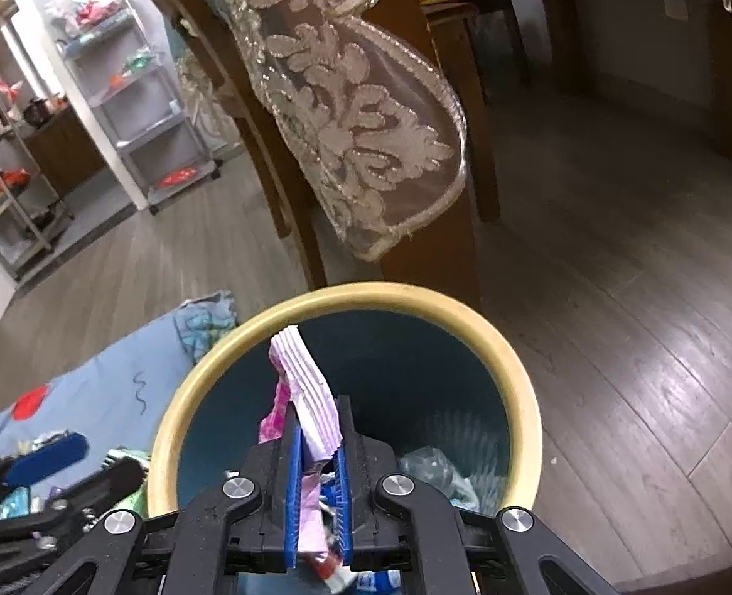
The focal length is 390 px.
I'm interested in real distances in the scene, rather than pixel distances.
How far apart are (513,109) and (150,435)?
134.3 cm

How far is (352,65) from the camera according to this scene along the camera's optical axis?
184 millimetres

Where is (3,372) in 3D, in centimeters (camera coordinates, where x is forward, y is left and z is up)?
(97.5, 138.5, -27.6)

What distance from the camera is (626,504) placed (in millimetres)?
331

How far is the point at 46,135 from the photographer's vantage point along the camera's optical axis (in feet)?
7.564

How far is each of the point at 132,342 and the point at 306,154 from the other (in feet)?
1.018

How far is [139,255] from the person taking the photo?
1.171 metres

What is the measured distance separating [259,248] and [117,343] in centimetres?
56.3

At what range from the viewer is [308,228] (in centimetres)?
60.1

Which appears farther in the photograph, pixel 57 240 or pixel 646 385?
pixel 57 240

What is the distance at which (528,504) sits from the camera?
0.517 ft

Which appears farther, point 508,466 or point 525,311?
point 525,311

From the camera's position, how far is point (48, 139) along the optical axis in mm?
2332

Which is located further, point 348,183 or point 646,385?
point 646,385

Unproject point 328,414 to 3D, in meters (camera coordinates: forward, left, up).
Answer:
(0.108, 0.011, -0.034)

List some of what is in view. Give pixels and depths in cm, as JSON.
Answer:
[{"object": "pink Swiss roll wrapper", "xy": [304, 380], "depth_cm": 11.6}]

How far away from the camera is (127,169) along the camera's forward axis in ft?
4.536

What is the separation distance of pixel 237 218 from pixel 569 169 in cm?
92.8
